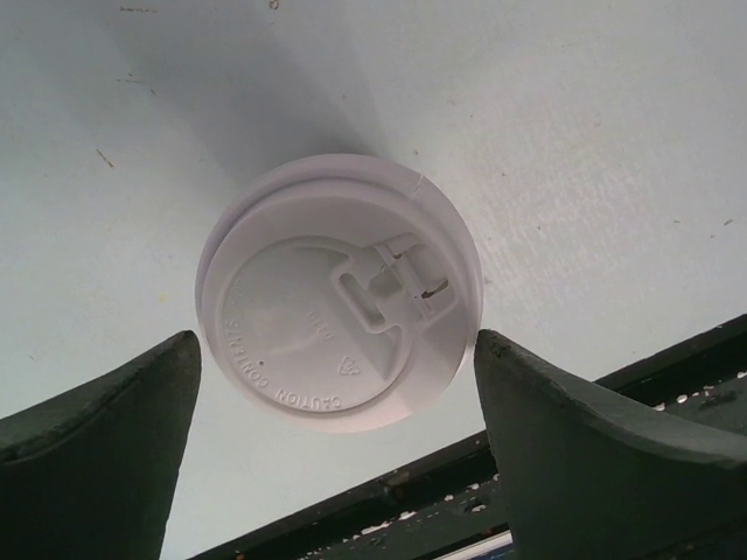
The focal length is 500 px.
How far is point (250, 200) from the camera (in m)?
0.146
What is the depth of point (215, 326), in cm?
15.3
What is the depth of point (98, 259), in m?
0.257
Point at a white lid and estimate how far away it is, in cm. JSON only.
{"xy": [337, 282], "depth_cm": 14.6}
